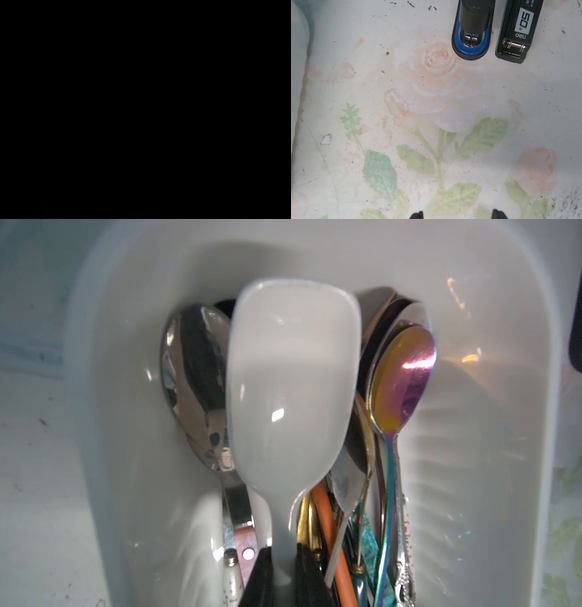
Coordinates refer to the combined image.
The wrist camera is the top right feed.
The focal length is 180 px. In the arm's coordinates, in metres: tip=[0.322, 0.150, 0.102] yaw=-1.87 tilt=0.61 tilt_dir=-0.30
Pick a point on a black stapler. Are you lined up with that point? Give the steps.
Black stapler: at (521, 13)
Going straight down, the gripper lands at: (452, 182)
Gap right in the image ≈ 0.065 m
Gap up in the image ≈ 0.147 m
Image right, in the arm's axes = (cos(yaw), sin(yaw)) = (cos(-1.87), sin(-1.87)) = (-0.295, -0.956)
Image up, in the arm's axes = (-sin(yaw), cos(yaw)) = (0.956, -0.295)
Move = gap right × image right + gap up × image up = 0.065 × (-0.295, -0.956) + 0.147 × (0.956, -0.295) = (0.121, -0.106) m
Goal = tip + move = (0.322, 0.150) + (0.121, -0.106) = (0.443, 0.044) m
Length of the move = √(0.121² + (-0.106)²) = 0.161 m
Lined up (within 0.02 m)? 0.161 ≥ 0.02, so no
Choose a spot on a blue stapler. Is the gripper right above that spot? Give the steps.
Blue stapler: at (474, 20)
Going straight down, the gripper lands at: (452, 182)
Gap right in the image ≈ 0.018 m
Gap up in the image ≈ 0.131 m
Image right, in the arm's axes = (cos(yaw), sin(yaw)) = (cos(-1.87), sin(-1.87)) = (-0.295, -0.956)
Image up, in the arm's axes = (-sin(yaw), cos(yaw)) = (0.956, -0.295)
Move = gap right × image right + gap up × image up = 0.018 × (-0.295, -0.956) + 0.131 × (0.956, -0.295) = (0.120, -0.056) m
Goal = tip + move = (0.322, 0.150) + (0.120, -0.056) = (0.442, 0.094) m
Length of the move = √(0.120² + (-0.056)²) = 0.132 m
Lined up (within 0.02 m)? 0.132 ≥ 0.02, so no
